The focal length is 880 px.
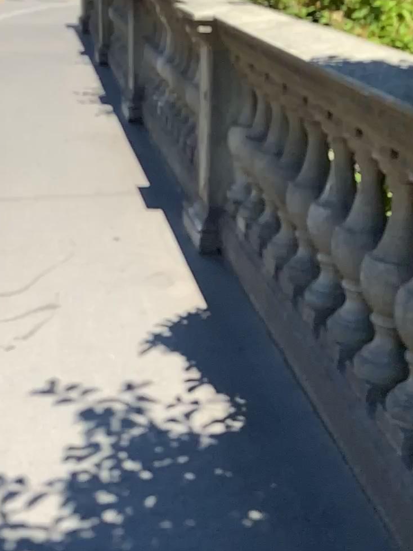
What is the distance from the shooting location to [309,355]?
2.81m

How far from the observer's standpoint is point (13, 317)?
3.41m

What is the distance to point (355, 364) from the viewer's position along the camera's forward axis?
2.53 metres

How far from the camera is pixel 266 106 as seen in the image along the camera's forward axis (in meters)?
3.38

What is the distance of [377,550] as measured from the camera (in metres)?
2.12

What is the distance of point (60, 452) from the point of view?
2.51 meters

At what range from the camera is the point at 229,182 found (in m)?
3.98

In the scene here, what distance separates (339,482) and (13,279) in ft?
6.20

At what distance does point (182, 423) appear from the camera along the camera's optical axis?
268cm

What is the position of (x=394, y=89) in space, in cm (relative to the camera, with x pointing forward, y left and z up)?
(200, -42, 41)

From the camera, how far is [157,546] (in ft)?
6.98

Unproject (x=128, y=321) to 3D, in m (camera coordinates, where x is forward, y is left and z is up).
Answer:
(3.39, 0.30, -0.18)

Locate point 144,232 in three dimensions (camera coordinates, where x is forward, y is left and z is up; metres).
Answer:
(4.38, 0.30, 0.21)
